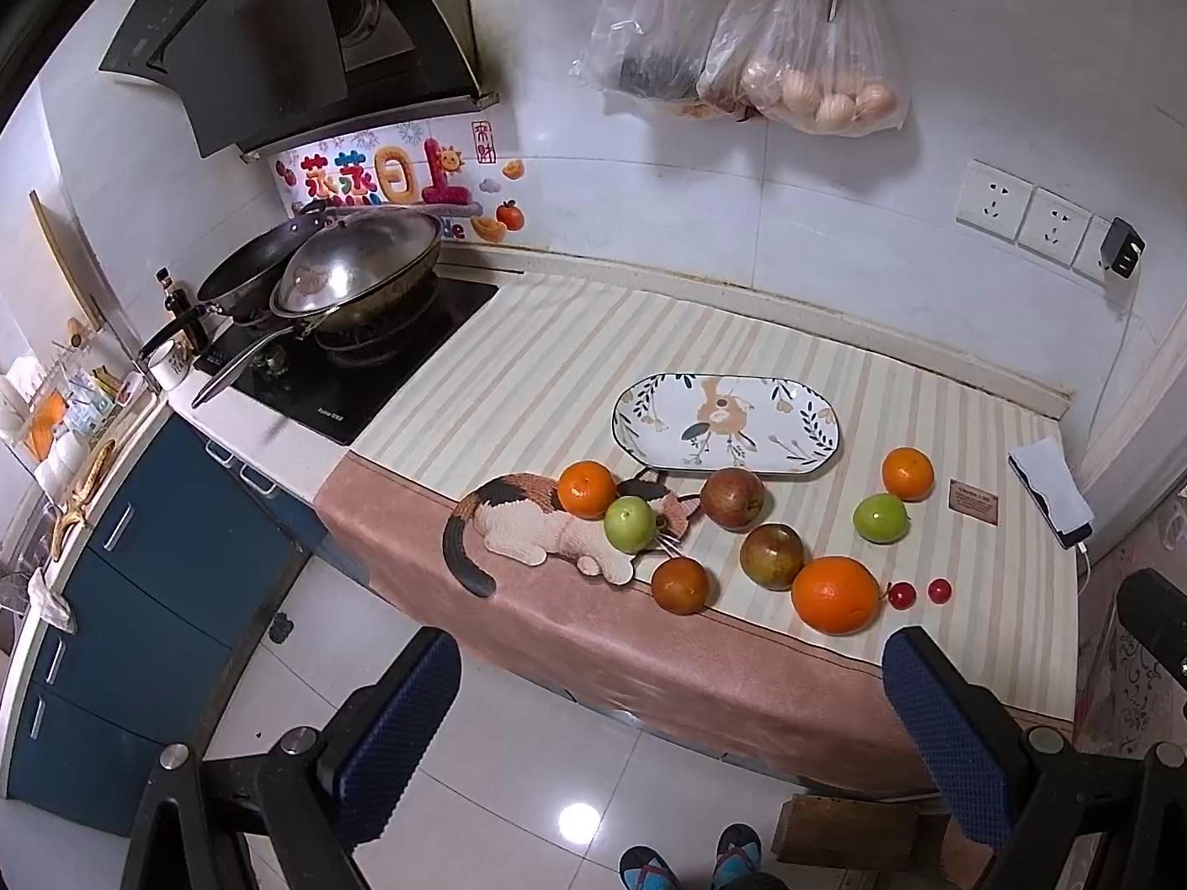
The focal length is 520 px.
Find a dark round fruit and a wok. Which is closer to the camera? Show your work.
Dark round fruit: pixel (681, 584), depth ≈ 47.5 cm
Wok: pixel (353, 269), depth ≈ 62.3 cm
Compare the depths: 47.5 < 62.3
Closer to the camera: dark round fruit
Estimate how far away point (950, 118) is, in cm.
43.8
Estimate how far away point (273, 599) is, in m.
1.237
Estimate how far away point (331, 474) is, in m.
0.614
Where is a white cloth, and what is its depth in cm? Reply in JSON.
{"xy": [1051, 480], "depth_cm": 58.0}
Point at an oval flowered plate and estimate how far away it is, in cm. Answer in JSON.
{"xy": [726, 423], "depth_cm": 65.0}
